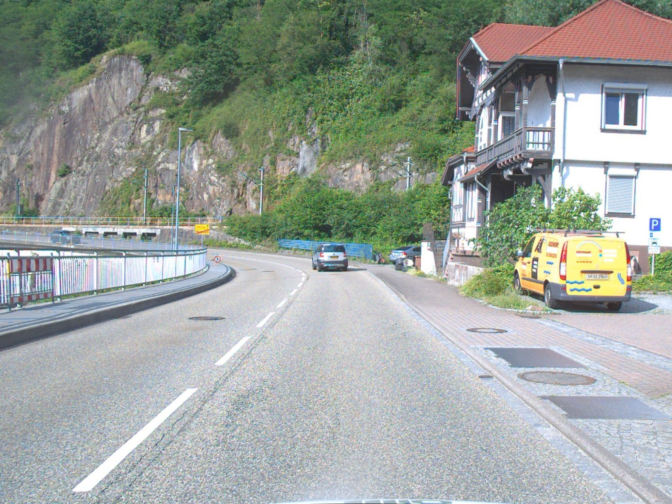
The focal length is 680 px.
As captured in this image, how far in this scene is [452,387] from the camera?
773 centimetres

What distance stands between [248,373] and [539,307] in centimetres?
986

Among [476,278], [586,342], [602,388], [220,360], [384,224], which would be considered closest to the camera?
[602,388]

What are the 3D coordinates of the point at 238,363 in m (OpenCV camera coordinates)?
(-1.35, 1.48, 9.52)

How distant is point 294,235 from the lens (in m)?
68.4

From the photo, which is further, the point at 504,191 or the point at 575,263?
the point at 504,191

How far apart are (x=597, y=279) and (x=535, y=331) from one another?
4.23 m

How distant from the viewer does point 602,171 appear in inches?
928

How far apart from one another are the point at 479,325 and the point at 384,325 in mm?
1968

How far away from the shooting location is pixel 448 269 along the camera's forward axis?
88.0 feet

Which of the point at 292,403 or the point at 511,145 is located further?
the point at 511,145

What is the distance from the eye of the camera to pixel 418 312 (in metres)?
16.9

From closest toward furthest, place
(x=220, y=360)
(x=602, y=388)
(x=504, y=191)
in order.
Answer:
(x=602, y=388)
(x=220, y=360)
(x=504, y=191)

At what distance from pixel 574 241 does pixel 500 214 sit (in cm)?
603

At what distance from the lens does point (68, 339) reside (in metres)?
11.8

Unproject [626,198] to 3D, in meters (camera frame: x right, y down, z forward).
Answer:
(10.29, -1.81, 23.60)

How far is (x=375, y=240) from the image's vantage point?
61.0 metres

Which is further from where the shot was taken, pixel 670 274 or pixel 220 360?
pixel 670 274

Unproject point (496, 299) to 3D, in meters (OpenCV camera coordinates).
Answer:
(4.41, 1.25, 18.49)

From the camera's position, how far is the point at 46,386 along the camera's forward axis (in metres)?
7.75

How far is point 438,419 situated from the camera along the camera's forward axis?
6319 millimetres

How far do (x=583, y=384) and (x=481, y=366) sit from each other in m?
1.66

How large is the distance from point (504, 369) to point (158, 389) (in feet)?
14.1
